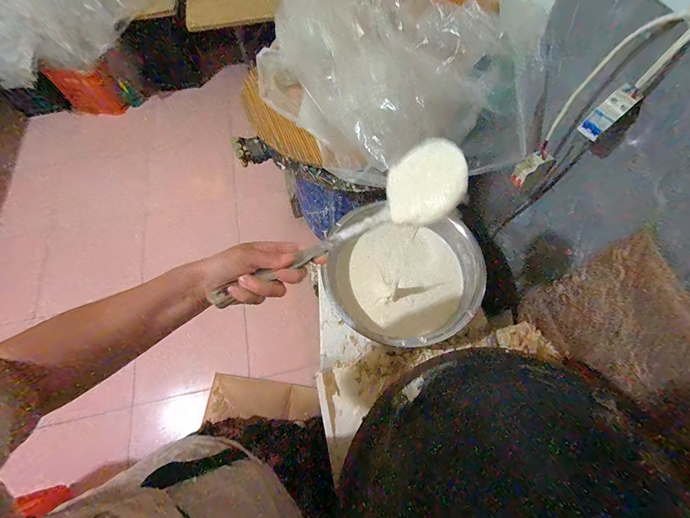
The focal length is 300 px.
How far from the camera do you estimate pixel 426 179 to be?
0.387 meters

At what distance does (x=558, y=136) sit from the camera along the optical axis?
1.970 feet

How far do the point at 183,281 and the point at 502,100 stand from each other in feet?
2.494

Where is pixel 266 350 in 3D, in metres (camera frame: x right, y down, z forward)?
(-0.330, 0.384, 1.278)

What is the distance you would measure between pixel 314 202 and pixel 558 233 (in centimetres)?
64.5

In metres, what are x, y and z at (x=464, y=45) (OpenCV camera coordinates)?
(0.279, -0.496, 0.706)

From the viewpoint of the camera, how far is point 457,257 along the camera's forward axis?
778 millimetres

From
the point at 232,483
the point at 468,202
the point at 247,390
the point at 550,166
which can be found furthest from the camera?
the point at 247,390

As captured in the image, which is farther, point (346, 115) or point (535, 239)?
point (535, 239)

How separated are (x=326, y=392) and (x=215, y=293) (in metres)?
0.505

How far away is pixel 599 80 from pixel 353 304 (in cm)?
67.0

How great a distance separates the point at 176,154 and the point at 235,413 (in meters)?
0.934

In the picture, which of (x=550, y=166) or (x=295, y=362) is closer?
(x=550, y=166)

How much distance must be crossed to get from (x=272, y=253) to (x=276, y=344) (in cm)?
101.0

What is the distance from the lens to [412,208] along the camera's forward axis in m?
0.390

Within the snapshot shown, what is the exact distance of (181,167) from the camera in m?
0.881

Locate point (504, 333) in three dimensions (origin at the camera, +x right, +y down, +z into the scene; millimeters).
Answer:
(422, 197, 801)

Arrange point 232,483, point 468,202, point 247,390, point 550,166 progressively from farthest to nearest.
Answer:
1. point 247,390
2. point 468,202
3. point 550,166
4. point 232,483

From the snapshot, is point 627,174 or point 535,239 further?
point 535,239

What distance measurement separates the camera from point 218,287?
0.365 m

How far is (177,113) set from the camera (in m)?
0.741

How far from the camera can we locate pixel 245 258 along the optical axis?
0.373 m

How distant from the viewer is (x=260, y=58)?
0.772 meters
